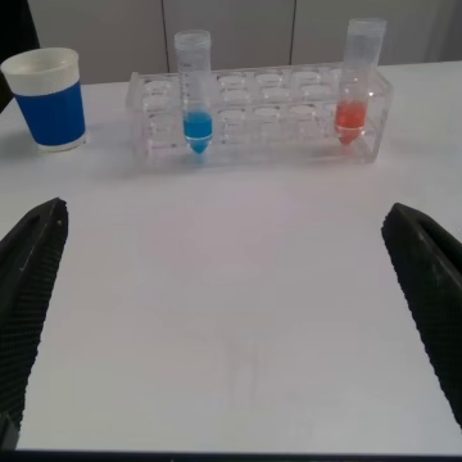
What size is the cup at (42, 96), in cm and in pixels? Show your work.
Physical span: about 10.7 cm
Endpoints: (37, 49), (48, 150)
Apparent span = sqrt((48 - 37)^2 + (150 - 49)^2) = 102 px
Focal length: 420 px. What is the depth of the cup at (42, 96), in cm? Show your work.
Distance = focal length * physical span / apparent span = 420 * 10.7 / 102 = 44.1 cm
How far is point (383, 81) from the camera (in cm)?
37.2
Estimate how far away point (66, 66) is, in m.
0.40
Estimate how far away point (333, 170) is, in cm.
40.1
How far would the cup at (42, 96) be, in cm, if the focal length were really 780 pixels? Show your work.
Distance = focal length * physical span / apparent span = 780 * 10.7 / 102 = 81.8 cm
